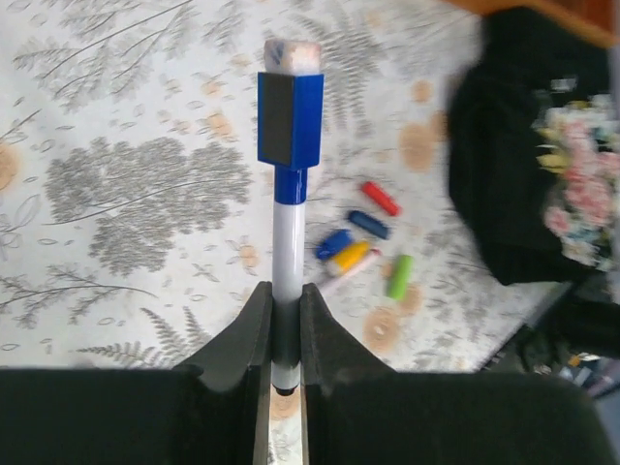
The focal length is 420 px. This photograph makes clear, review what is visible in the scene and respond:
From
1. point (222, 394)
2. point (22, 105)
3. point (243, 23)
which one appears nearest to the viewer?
point (222, 394)

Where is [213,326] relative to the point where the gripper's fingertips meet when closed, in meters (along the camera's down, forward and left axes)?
(0.045, 0.141, 0.060)

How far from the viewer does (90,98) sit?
0.826ft

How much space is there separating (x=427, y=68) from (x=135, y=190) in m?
0.298

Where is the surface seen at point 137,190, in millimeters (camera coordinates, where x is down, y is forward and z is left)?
(-27, 265, 112)

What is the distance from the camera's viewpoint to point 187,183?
283mm

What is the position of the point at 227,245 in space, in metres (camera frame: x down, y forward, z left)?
(0.009, 0.296, 0.059)

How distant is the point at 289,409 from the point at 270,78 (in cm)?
28.3

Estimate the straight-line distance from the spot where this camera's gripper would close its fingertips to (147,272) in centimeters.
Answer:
15.4

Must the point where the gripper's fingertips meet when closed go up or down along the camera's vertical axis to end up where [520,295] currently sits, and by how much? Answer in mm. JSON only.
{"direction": "down", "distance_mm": 51}

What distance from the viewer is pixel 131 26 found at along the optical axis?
26.6cm

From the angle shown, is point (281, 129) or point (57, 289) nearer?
point (281, 129)

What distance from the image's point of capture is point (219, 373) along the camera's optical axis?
7.1cm

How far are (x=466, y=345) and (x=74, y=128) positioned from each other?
1.295ft

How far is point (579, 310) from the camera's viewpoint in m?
0.494

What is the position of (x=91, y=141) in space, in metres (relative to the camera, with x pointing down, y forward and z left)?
(-0.056, 0.252, 0.135)

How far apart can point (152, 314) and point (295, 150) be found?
0.678 ft

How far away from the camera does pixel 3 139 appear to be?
0.228 metres

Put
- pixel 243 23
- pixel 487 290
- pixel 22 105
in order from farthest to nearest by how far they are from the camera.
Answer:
pixel 487 290, pixel 243 23, pixel 22 105

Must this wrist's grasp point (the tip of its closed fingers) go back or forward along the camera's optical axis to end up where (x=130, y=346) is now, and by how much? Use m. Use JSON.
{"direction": "forward", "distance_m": 0.112}

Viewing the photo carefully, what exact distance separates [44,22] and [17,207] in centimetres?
11.1

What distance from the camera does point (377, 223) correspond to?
0.357 meters

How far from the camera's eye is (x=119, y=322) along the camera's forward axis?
257 millimetres

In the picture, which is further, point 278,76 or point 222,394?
point 278,76

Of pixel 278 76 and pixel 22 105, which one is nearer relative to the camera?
pixel 278 76

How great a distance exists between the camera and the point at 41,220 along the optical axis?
23.7cm

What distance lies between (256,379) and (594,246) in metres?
0.561
